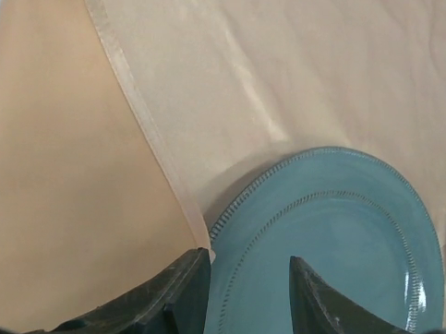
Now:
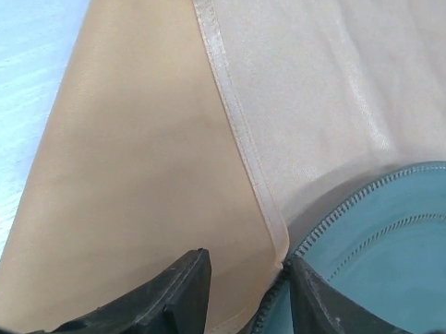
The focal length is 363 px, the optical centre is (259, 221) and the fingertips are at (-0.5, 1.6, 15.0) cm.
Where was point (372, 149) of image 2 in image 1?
[270, 141]
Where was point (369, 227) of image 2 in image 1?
[273, 207]
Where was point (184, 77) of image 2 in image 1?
[93, 90]
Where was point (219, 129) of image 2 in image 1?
[131, 134]
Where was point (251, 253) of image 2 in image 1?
[173, 241]
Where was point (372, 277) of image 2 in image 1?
[281, 250]
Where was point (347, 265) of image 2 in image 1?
[258, 241]
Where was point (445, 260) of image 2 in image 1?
[342, 229]
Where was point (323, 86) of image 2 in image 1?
[220, 89]
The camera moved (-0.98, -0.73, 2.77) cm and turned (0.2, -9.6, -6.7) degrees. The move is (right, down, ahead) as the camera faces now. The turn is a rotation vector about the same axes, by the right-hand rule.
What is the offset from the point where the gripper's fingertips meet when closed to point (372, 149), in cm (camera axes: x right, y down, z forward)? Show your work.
Match in image 1: (270, 141)
Lens distortion: small
Without the rotation = (270, 141) rotated by (-0.2, 9.6, 6.7) degrees = (341, 146)
Shift in x = 341 - 372 = -31 px
Pixels from centre = 341 - 259 = 82 px
Depth = (focal length * move right - pixels from centre * move ahead) / shift = (363 * (-0.98) - 82 * 2.77) / (-31) = (-355.74 - 227.14) / (-31) = -582.88 / (-31) = 18.8 cm
Right of the camera = (x - centre x) * depth / focal length = (372 - 259) * 18.8 / 363 = 5.9 cm
Down from the camera = (y - centre y) * depth / focal length = (149 - 221) * 18.8 / 363 = -3.7 cm
From the fingertips = (right, down, depth) - fingertips = (5.9, -3.7, 18.8) - (-0.5, 1.6, 15.0) = (6.4, -5.3, 3.8) cm
Between the fingers? no
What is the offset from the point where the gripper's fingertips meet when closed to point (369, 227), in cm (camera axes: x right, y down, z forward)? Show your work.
Match in image 1: (273, 207)
Lens distortion: small
Without the rotation = (273, 207) rotated by (-0.2, 9.6, 6.7) degrees = (336, 213)
Shift in x = 336 - 369 = -33 px
Pixels from centre = 336 - 259 = 77 px
Depth = (focal length * move right - pixels from centre * move ahead) / shift = (363 * (-0.98) - 77 * 2.77) / (-33) = (-355.74 - 213.29) / (-33) = -569.03 / (-33) = 17.2 cm
Right of the camera = (x - centre x) * depth / focal length = (369 - 259) * 17.2 / 363 = 5.2 cm
Down from the camera = (y - centre y) * depth / focal length = (227 - 221) * 17.2 / 363 = 0.3 cm
From the fingertips = (right, down, depth) - fingertips = (5.2, 0.3, 17.2) - (-0.5, 1.6, 15.0) = (5.7, -1.3, 2.2) cm
Between the fingers? no
